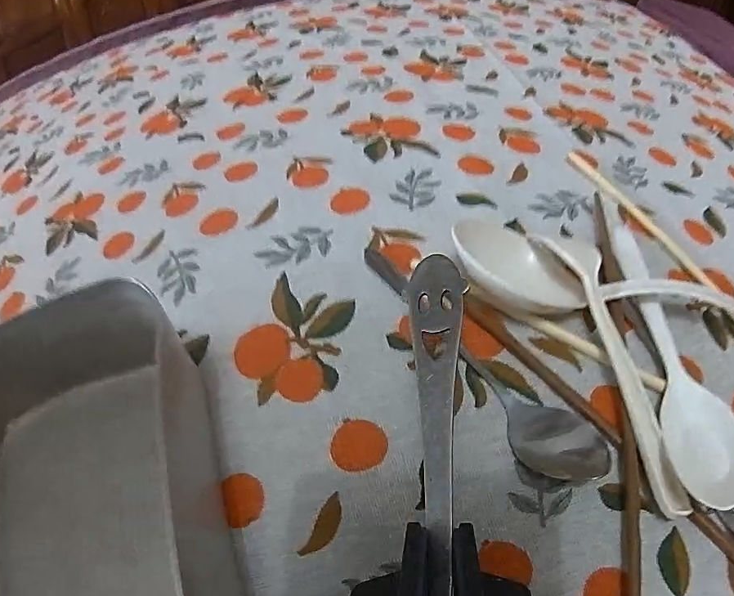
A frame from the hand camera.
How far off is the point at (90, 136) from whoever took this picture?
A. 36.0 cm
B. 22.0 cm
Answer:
A
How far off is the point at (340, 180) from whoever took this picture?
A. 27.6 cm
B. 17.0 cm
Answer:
A
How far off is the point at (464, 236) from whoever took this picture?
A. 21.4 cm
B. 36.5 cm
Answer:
A
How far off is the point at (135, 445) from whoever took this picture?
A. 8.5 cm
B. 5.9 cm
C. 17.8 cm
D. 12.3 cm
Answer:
C
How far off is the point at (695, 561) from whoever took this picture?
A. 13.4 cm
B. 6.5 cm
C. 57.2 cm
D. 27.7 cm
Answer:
A
